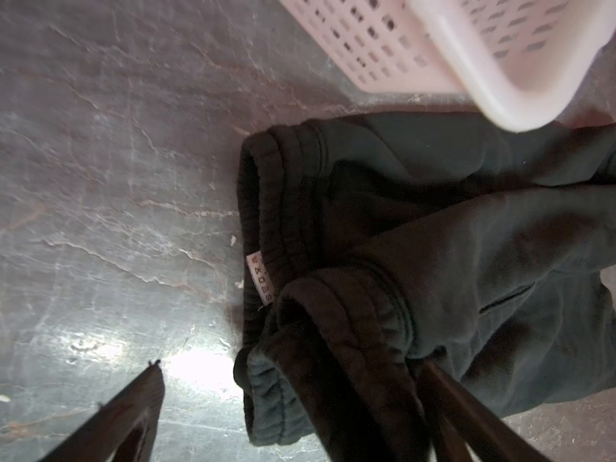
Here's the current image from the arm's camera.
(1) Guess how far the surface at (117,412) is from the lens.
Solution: 6.9 centimeters
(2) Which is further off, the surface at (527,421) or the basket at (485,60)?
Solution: the surface at (527,421)
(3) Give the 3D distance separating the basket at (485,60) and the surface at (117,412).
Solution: 15.2 centimeters
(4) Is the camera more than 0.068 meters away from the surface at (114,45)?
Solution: yes
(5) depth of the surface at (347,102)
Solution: 19.0 centimeters
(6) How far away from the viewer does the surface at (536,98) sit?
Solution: 10.7 centimeters
